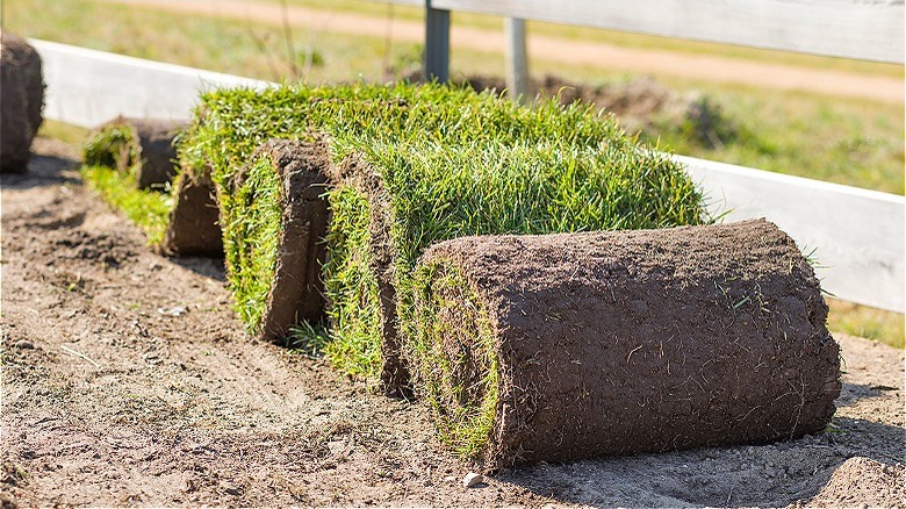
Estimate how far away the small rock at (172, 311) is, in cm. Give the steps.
Edge pixels: (158, 313), (186, 310)
Real size ≈ 12.4 cm
Size in pixels = √((186 - 158)² + (313 - 310)²) = 28 px
Focal length ≈ 1120 px
Distance = focal length × real size / size in pixels = 1120 × 12.4 / 28 = 496.0 cm
